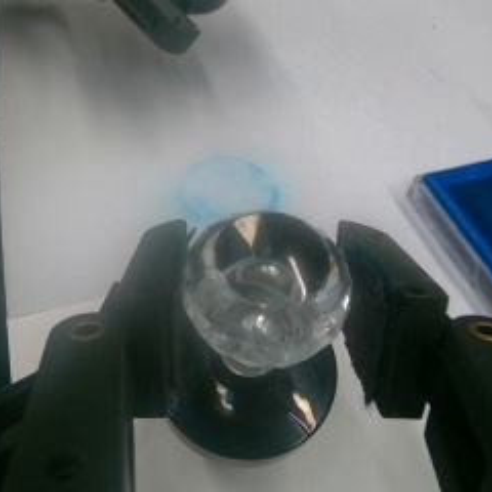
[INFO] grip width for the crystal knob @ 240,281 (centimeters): 3
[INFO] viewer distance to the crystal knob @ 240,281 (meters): 0.09
